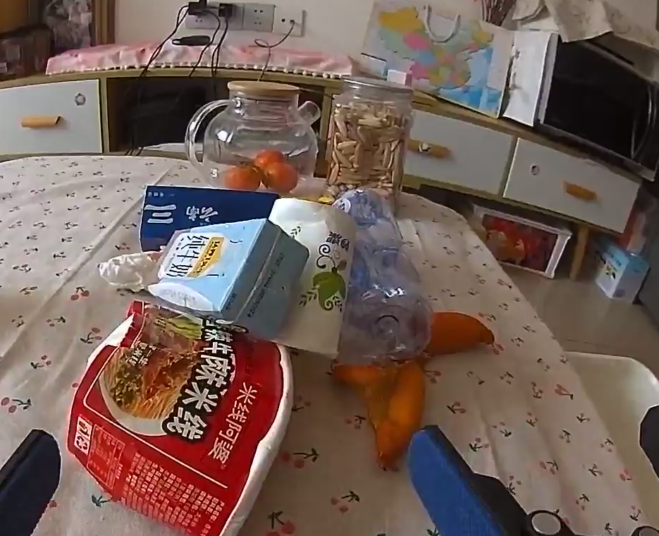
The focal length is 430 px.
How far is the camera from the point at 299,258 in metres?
0.216

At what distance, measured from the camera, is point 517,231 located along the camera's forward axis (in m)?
1.194

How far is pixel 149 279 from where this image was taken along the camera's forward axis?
0.958 feet

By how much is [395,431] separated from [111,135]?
105.1cm

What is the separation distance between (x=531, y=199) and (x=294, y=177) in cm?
85.7

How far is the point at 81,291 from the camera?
282 millimetres

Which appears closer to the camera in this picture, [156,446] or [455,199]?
[156,446]

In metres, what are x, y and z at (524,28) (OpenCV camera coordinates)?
(0.594, -0.685, 1.025)

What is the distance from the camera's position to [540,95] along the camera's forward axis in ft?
3.099

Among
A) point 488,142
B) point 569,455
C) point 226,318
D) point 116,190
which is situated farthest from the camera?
point 488,142

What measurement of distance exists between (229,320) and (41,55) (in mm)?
1318

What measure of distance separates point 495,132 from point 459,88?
0.639 ft

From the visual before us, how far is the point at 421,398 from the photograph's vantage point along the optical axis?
236 millimetres

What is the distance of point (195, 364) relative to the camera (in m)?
0.180

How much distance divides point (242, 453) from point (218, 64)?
0.982m

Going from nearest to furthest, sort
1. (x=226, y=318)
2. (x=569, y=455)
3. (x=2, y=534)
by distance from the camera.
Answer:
1. (x=2, y=534)
2. (x=226, y=318)
3. (x=569, y=455)

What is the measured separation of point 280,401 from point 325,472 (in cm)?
4.8

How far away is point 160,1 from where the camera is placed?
41.39 inches

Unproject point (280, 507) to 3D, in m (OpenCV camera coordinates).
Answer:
(-0.019, 0.109, 0.177)

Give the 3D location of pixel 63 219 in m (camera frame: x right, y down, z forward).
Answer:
(-0.263, -0.055, 0.376)

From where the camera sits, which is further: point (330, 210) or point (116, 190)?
point (116, 190)

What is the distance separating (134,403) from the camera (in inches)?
6.19
